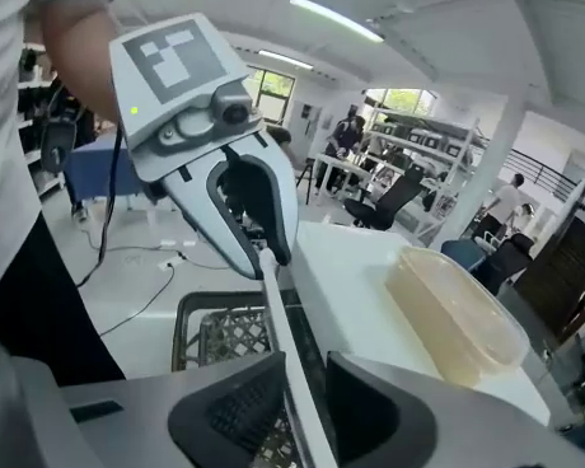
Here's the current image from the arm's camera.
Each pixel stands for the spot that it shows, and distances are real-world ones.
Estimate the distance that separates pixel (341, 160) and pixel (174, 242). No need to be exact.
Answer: 291 centimeters
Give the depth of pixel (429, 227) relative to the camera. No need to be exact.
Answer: 231 centimeters
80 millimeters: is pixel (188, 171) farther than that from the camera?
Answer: yes
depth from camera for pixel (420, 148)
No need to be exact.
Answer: 226 centimeters
